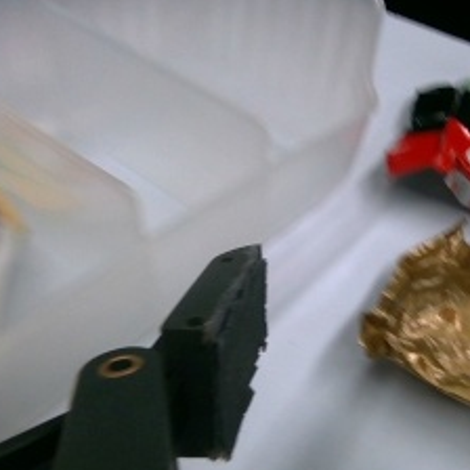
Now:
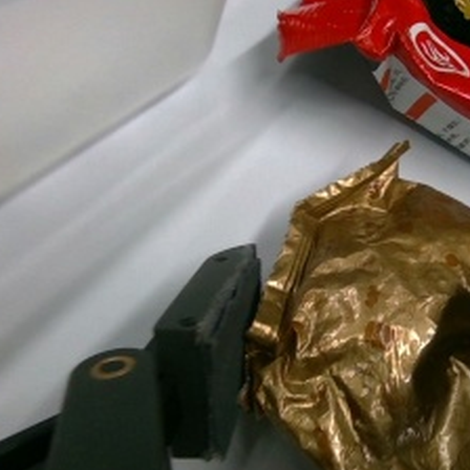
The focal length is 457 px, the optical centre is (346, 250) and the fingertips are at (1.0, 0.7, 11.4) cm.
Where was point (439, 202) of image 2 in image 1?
out of view
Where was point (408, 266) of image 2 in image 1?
[468, 284]
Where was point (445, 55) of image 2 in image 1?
out of view
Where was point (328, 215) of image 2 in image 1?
[419, 264]
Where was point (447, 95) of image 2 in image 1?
out of view
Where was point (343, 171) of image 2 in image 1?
[426, 236]
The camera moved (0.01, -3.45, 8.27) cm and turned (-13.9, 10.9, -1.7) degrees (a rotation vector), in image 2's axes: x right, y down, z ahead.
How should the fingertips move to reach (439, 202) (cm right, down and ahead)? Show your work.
Match in image 1: out of view, so can't triangulate
Depth by eye ≈ 10.9 cm
Right of the camera = (x − centre x) × depth ÷ focal length = (439 − 346) × 10.9 ÷ 457 = 2.2 cm
Down from the camera = (y − centre y) × depth ÷ focal length = (202 − 250) × 10.9 ÷ 457 = -1.1 cm
Offset = (right, down, depth) − fingertips = (2.2, -1.1, 10.9) − (1.0, 0.7, 11.4) = (1.2, -1.8, -0.5) cm
If I closed now, would that point be between the fingertips? no
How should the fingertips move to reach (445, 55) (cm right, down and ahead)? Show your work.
Match in image 1: out of view, so can't triangulate
Depth by eye ≈ 16.2 cm
Right of the camera = (x − centre x) × depth ÷ focal length = (445 − 346) × 16.2 ÷ 457 = 3.5 cm
Down from the camera = (y − centre y) × depth ÷ focal length = (55 − 250) × 16.2 ÷ 457 = -6.9 cm
Offset = (right, down, depth) − fingertips = (3.5, -6.9, 16.2) − (1.0, 0.7, 11.4) = (2.5, -7.6, 4.8) cm
If I closed now, would that point be between the fingertips? no
